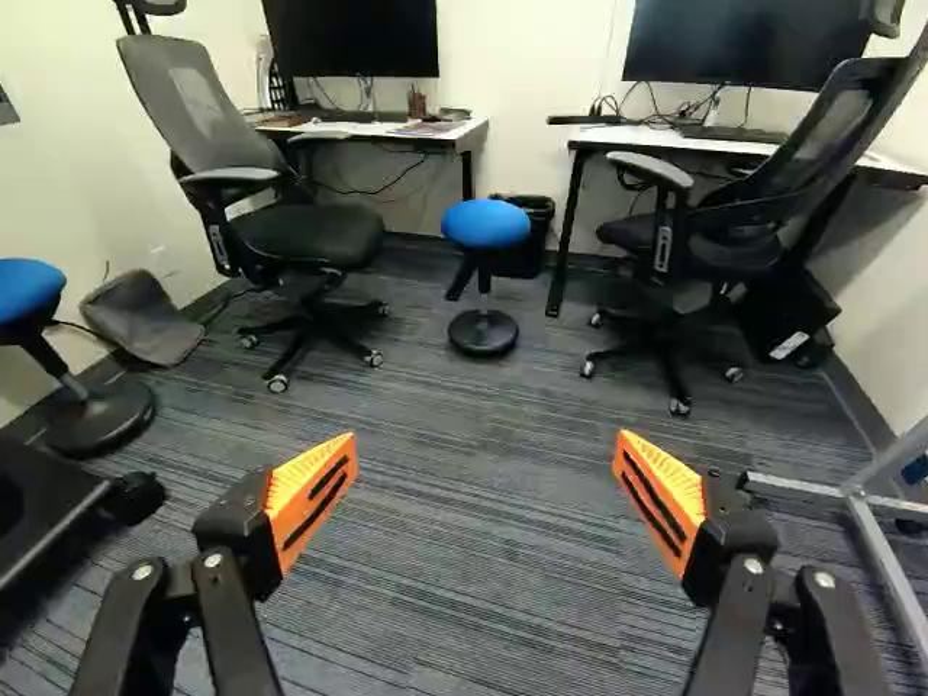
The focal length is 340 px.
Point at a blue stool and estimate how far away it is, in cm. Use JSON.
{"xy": [487, 225], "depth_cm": 114.3}
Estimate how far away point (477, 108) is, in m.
1.781
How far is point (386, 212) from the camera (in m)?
2.295
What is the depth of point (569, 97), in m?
1.655
